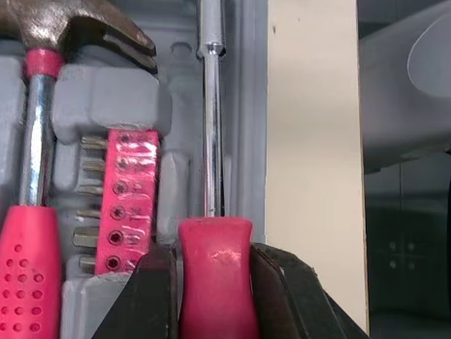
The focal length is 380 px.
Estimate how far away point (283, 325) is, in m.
0.069
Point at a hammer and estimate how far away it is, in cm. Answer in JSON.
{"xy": [29, 230], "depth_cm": 11.8}
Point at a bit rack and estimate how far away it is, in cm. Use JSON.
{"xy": [122, 201], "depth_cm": 12.2}
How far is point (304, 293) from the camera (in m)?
0.070
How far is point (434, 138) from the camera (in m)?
0.227
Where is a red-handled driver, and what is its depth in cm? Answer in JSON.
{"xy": [215, 326], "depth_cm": 8.1}
